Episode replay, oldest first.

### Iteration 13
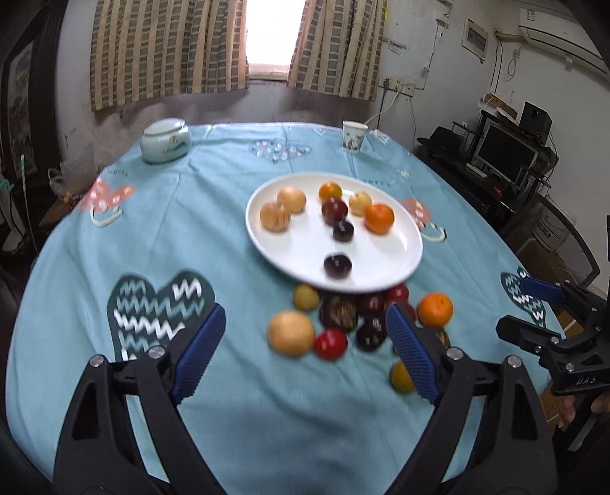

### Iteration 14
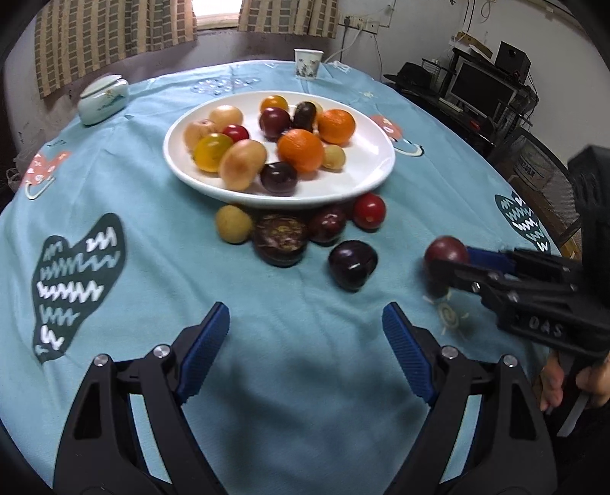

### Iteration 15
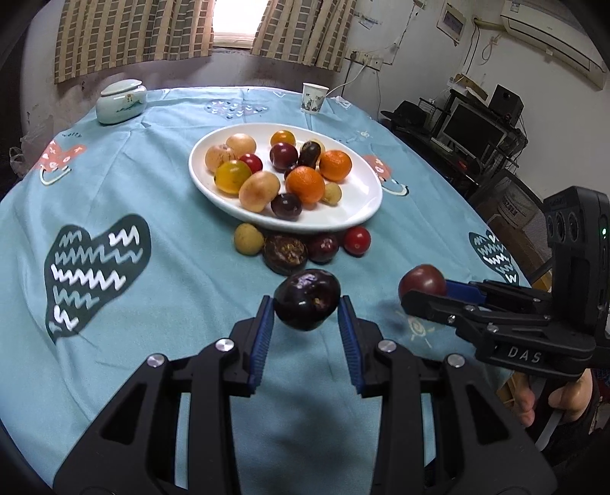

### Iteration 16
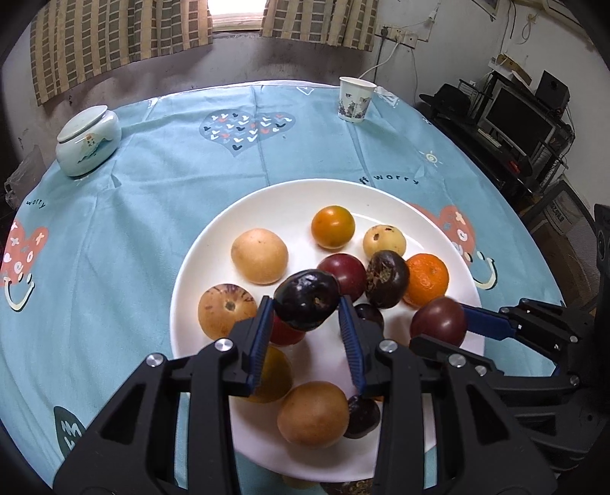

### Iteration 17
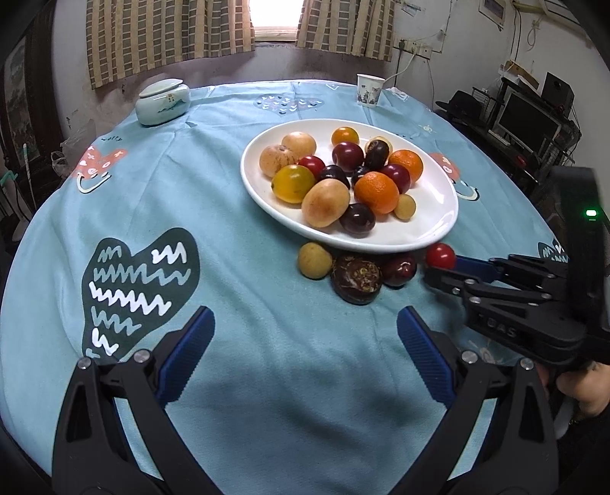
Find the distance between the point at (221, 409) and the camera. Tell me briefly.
I'd say 11.7 centimeters.
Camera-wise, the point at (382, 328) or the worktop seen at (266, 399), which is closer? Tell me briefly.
The worktop seen at (266, 399), by the look of it.
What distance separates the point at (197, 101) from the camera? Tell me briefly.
Somewhere near 47.3 centimeters.
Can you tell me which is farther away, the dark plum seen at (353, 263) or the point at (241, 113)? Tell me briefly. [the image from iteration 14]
It would be the point at (241, 113).
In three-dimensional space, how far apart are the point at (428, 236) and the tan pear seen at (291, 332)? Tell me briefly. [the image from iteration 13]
~31.1 centimeters
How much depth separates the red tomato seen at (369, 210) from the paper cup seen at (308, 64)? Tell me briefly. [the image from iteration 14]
That's about 27.0 centimeters.
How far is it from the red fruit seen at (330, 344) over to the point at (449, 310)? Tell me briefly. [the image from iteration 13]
Approximately 15.0 centimeters.
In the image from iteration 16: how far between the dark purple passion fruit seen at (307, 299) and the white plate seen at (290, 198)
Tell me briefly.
Best guess: 13.1 centimeters.
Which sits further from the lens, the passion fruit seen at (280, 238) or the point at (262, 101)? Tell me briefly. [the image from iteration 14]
The point at (262, 101) sits farther back.
